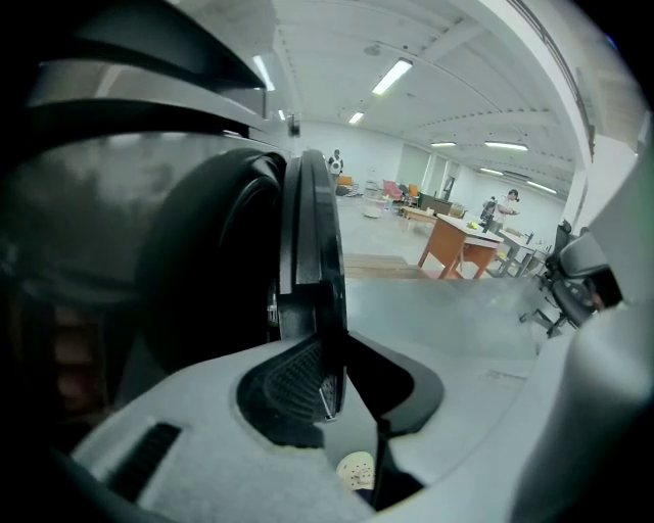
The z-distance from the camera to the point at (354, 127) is 4.67 m.
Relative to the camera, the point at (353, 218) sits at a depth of 3.39 m.
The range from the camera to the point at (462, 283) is 1.17 m.
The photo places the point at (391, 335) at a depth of 0.73 m.
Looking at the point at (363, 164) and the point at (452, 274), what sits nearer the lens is the point at (452, 274).
